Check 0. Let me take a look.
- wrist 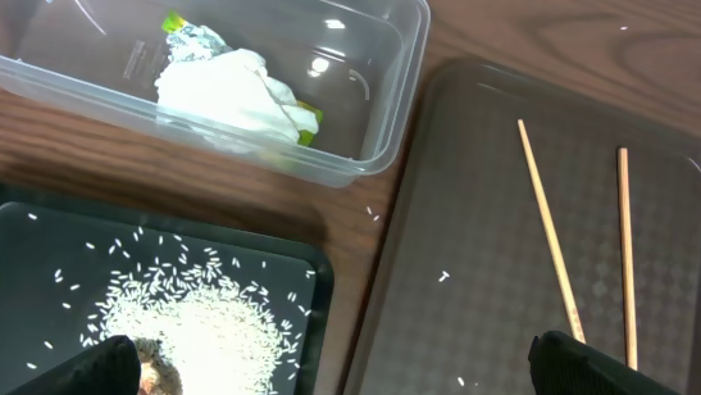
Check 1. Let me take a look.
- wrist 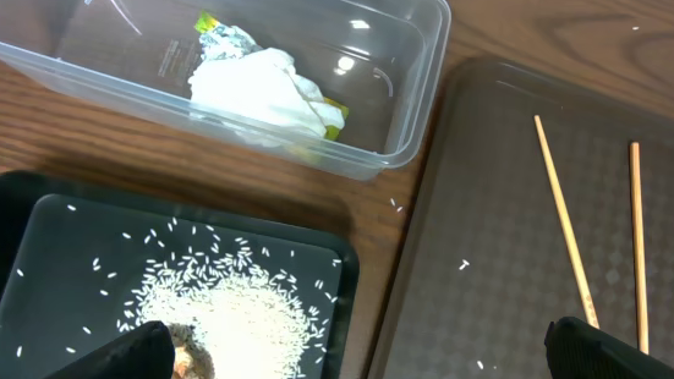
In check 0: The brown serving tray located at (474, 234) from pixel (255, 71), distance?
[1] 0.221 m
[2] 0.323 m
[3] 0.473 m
[1]

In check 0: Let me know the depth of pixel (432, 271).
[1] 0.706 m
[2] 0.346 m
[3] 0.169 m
[2]

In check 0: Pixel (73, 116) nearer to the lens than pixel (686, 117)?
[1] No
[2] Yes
[2]

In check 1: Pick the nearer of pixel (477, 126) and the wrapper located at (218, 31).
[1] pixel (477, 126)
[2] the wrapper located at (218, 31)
[2]

